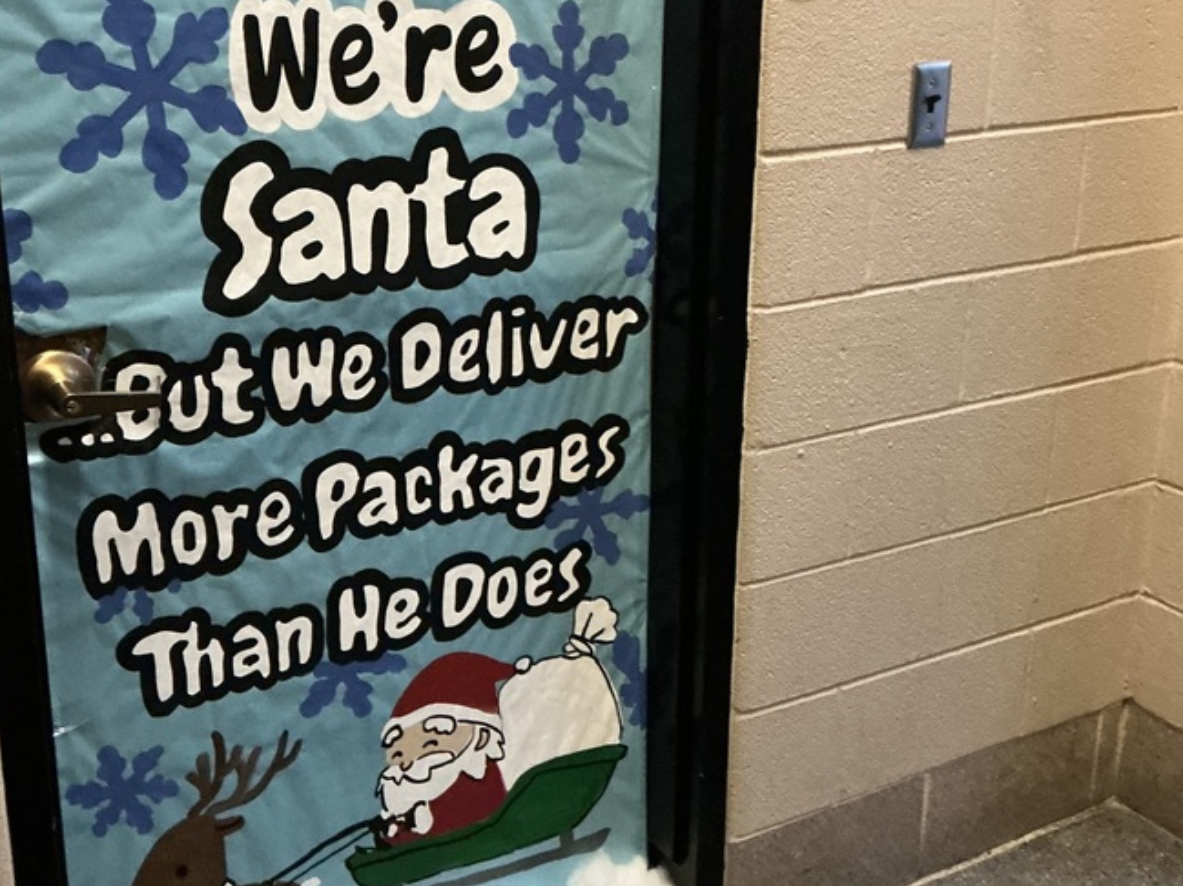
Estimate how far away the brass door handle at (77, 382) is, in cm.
167.8
